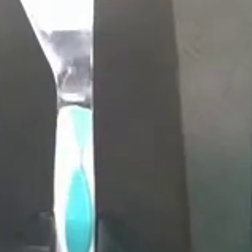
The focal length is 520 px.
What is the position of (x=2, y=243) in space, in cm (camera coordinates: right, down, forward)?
(-3.0, 2.8, 11.9)

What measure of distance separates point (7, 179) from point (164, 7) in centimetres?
5.5

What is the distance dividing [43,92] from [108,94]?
1.5 centimetres

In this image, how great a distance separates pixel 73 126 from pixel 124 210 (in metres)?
0.024

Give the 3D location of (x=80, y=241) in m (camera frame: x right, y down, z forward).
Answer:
(-0.009, 0.023, 0.101)

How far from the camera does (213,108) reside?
0.414ft

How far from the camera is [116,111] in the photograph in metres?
0.122

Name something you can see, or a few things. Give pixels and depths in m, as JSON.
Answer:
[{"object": "knife", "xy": [64, 103], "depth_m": 0.118}]

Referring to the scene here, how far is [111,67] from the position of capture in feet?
0.398

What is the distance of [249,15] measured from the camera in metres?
0.127

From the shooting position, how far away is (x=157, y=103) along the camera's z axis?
0.124 m

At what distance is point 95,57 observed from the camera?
0.120 m

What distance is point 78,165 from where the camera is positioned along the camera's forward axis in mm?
113

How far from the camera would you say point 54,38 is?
11.8 cm
